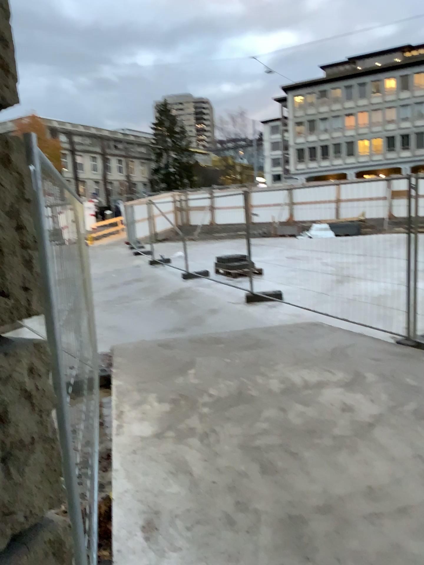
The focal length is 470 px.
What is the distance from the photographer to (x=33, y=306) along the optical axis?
115cm

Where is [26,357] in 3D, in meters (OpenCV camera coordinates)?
(-0.45, 0.20, 1.13)

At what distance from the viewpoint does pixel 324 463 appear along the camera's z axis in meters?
2.69

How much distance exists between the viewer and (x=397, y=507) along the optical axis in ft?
7.32

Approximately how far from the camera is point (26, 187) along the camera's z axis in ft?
3.67

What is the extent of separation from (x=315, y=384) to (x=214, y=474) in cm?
166

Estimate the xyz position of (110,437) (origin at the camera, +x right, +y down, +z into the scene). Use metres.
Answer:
(-0.71, 1.13, 3.30)

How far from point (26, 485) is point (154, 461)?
1783 mm

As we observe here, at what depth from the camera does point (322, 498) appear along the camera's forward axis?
2.35m

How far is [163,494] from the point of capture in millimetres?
2461

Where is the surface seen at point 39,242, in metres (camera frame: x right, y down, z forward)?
(-0.46, -0.09, 1.25)

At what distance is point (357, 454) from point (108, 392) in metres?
2.35

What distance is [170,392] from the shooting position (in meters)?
4.07

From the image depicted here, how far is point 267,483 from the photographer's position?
2508 millimetres

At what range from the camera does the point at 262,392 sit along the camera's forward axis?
390 cm

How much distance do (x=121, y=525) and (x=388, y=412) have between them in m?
2.04

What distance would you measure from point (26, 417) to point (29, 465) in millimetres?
132
